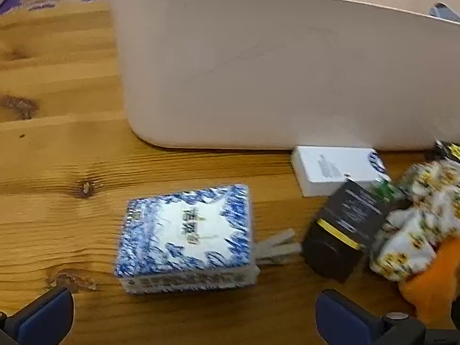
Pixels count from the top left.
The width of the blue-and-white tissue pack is 6.3 cm.
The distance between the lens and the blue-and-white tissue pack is 17.9 cm.
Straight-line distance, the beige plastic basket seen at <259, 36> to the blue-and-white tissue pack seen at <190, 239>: 10.4 cm.
